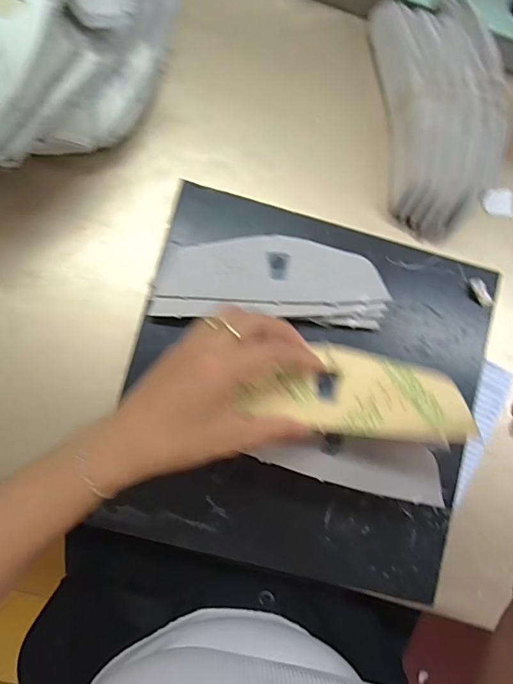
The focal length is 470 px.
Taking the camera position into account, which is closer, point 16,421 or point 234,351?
point 234,351

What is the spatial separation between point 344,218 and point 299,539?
0.944 ft

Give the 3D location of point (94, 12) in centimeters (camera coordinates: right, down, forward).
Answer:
(-11.6, -23.5, 35.7)

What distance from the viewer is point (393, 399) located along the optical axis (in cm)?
30.4

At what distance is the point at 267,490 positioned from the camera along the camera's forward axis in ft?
1.254

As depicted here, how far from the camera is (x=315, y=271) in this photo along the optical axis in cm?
39.5

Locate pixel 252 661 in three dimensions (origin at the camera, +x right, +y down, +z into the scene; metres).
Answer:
(-0.003, 0.179, 0.246)

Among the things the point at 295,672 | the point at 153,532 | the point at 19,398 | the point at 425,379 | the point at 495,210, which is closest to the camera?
the point at 295,672

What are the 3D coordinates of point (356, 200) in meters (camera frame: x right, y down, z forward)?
(0.094, -0.131, 0.452)

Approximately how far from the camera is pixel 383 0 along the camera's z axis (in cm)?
46.3

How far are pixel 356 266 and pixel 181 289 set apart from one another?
5.87 inches

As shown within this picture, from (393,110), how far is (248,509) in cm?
39.7

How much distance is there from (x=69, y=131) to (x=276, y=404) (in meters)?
0.273

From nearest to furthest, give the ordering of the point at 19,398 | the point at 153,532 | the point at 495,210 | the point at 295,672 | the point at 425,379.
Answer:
the point at 295,672 < the point at 425,379 < the point at 153,532 < the point at 19,398 < the point at 495,210

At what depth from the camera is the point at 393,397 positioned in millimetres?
304

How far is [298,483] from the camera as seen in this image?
1.257 feet

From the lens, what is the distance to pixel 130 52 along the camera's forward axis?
41.8cm

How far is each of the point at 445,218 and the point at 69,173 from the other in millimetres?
342

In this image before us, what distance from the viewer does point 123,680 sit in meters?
0.236

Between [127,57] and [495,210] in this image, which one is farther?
[495,210]

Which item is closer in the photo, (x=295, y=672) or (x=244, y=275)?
(x=295, y=672)

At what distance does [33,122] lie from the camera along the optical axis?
35.6cm

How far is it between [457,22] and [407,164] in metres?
0.119
